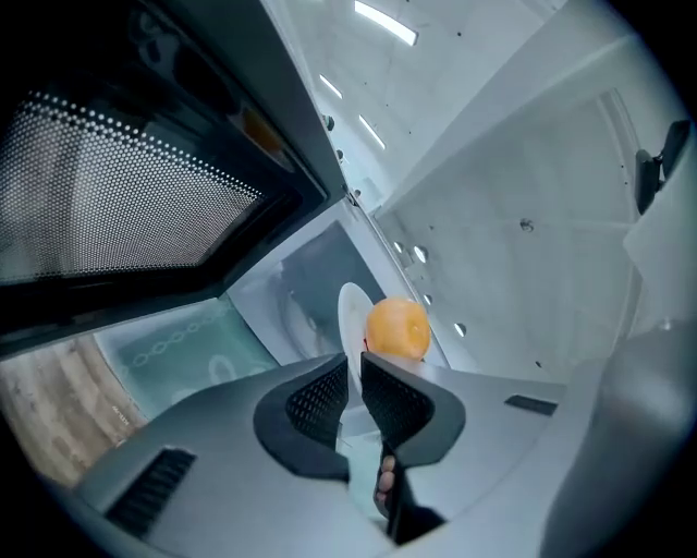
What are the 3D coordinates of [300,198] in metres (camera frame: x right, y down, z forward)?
(-0.043, -0.067, 0.134)

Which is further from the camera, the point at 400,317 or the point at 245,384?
the point at 400,317

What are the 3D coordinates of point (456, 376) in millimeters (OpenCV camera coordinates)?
(52, 49, 64)

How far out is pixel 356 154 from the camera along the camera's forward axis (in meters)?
3.686

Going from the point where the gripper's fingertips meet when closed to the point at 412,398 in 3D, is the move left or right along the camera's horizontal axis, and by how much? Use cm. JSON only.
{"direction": "right", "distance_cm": 2.1}

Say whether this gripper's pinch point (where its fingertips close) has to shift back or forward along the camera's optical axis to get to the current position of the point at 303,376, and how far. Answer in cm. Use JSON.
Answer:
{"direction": "back", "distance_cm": 3.8}

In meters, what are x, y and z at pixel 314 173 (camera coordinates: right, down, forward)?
(-0.026, -0.074, 0.108)

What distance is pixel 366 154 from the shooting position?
3707 mm

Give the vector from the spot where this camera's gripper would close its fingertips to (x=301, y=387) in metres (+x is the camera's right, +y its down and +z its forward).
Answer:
(-0.030, -0.003, -0.046)

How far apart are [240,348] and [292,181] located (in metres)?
0.233

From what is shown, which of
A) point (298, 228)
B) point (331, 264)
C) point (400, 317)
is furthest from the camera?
point (331, 264)

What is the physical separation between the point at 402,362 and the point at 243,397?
0.272 feet

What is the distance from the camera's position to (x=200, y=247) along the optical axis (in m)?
0.121

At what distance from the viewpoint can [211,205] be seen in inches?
3.62

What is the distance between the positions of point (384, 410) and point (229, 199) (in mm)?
176

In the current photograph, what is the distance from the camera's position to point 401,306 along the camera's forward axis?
0.140 metres

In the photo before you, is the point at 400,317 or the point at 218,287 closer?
the point at 400,317

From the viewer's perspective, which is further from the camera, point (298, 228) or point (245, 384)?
point (298, 228)

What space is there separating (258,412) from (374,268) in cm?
17.9

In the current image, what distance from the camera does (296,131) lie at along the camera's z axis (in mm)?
68

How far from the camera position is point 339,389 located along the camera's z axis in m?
0.094

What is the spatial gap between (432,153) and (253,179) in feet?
6.585

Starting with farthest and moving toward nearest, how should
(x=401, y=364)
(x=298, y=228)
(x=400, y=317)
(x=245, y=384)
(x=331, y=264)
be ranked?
(x=331, y=264), (x=298, y=228), (x=400, y=317), (x=401, y=364), (x=245, y=384)

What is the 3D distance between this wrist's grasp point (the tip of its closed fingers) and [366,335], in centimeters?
3.4

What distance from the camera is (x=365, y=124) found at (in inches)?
124.17

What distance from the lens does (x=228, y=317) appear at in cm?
21.2

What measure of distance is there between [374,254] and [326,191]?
94 mm
